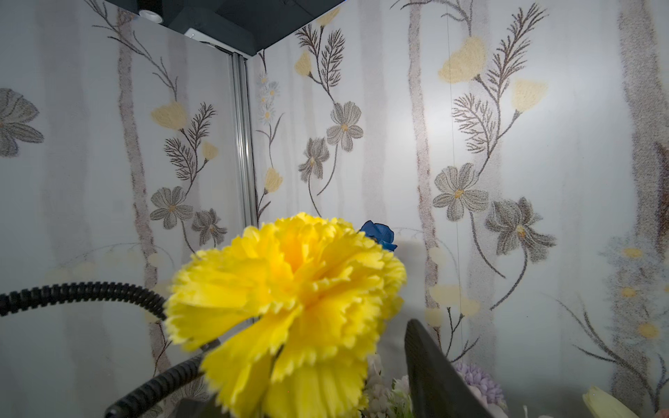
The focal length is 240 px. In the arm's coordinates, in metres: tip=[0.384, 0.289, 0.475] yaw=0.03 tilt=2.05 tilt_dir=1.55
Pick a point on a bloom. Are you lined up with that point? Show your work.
Bloom: pixel (290, 307)
Where the gripper would land if lowered straight down: (340, 337)
Offset right in the picture ≈ -0.014 m
Offset up in the picture ≈ -0.024 m, after correcting for the viewing angle (in raw pixels, the point is above the landing spot)
Picture right, in the arm's axes = (cos(yaw), sin(yaw)) = (cos(0.03), sin(0.03)) = (1.000, 0.030)
Picture up, in the arm's axes = (-sin(yaw), cos(yaw)) = (-0.030, 1.000)
Move = offset right × picture right + offset up × picture up = -0.014 × (1.000, 0.030) + (-0.024) × (-0.030, 1.000) = (-0.013, -0.024) m
Goal = tip + move = (0.384, 0.289) + (-0.013, -0.024) = (0.371, 0.265) m
Length of the move = √((-0.013)² + (-0.024)²) = 0.027 m
Lined up (within 0.02 m)? 0.027 ≥ 0.02, so no
